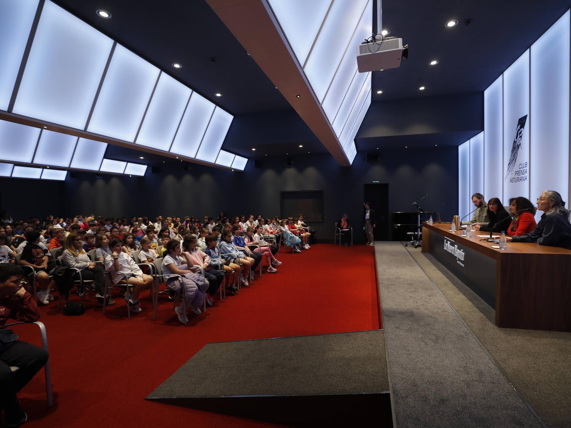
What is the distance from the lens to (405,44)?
5517 millimetres

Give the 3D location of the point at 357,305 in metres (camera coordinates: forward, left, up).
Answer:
(4.37, -1.13, -1.43)

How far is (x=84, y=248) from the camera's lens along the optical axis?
6124mm

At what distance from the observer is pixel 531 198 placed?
566 centimetres

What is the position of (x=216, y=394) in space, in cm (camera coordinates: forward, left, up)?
(221, 53, -140)

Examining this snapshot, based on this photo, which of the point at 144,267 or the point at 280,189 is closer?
the point at 144,267

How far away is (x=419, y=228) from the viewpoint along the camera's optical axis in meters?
9.10

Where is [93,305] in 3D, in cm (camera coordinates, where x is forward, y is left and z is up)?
(469, 309, -148)

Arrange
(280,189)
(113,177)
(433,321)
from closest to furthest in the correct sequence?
(433,321) → (280,189) → (113,177)

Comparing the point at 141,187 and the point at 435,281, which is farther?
the point at 141,187

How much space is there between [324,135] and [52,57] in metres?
5.30

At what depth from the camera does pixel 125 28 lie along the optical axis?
16.3 feet

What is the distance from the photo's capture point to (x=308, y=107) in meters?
5.03

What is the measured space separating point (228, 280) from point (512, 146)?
716 centimetres

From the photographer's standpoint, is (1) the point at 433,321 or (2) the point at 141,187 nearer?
(1) the point at 433,321

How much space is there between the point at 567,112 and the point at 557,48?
119 centimetres

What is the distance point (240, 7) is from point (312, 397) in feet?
10.5

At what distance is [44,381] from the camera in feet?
8.69

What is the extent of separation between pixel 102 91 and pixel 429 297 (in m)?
7.06

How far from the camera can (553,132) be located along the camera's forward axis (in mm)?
4954

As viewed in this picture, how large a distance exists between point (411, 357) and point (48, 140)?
12997 mm

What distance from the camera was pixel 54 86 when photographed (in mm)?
5197

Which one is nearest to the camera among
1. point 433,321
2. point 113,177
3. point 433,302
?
point 433,321
